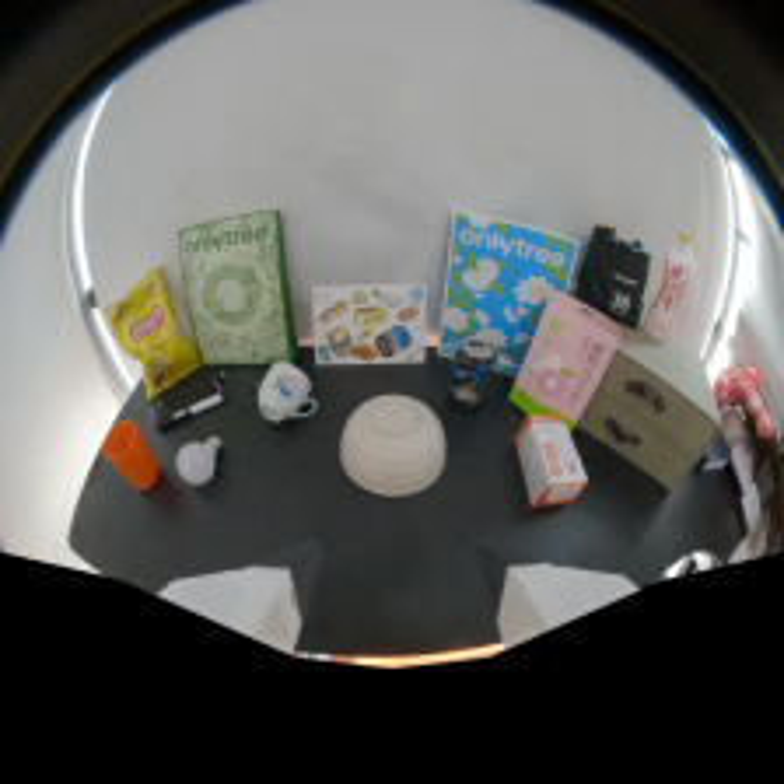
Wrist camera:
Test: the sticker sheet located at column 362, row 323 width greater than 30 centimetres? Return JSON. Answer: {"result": false}
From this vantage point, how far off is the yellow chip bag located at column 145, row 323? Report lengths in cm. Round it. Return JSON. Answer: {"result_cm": 43}
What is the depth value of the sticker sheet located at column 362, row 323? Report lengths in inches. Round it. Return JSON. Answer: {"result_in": 21}
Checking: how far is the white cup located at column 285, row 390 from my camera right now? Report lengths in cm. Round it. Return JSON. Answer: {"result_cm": 42}
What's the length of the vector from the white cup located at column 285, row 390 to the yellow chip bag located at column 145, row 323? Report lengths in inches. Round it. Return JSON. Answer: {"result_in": 14}
